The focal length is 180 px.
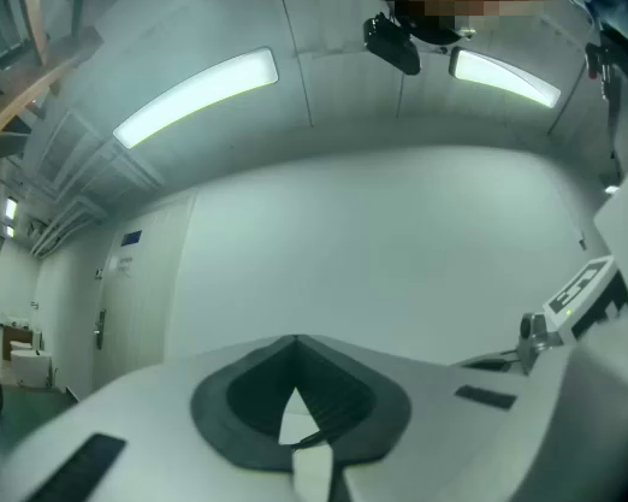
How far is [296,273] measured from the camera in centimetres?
81.3

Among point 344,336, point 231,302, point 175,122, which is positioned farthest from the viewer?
point 175,122

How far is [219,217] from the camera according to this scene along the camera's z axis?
3.232 feet

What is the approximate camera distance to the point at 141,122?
0.632 m

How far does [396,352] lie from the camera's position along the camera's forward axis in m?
0.651

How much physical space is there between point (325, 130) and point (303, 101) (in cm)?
25.7

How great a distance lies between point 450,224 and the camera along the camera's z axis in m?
0.826

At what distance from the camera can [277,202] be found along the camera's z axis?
97.5cm

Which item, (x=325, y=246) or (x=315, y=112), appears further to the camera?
(x=315, y=112)

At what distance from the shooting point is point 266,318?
749 mm

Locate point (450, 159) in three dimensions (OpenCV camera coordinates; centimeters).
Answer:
(91.0, -58.8, 98.5)

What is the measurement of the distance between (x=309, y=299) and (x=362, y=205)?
53.7 centimetres

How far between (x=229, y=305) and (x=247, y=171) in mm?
861

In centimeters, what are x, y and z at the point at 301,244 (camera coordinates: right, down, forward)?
(-6.0, -2.9, 86.4)

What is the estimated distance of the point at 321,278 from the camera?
79.4cm

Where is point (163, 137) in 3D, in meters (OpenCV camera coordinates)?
(-1.167, -0.903, 0.997)

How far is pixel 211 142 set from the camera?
1.177m

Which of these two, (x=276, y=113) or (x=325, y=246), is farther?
(x=276, y=113)

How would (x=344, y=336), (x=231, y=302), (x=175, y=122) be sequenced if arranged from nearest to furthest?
(x=344, y=336) → (x=231, y=302) → (x=175, y=122)

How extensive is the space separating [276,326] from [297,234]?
446mm

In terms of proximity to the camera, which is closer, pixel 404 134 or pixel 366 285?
pixel 366 285

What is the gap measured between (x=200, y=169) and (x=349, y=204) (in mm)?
1187

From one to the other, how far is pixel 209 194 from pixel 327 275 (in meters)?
0.942
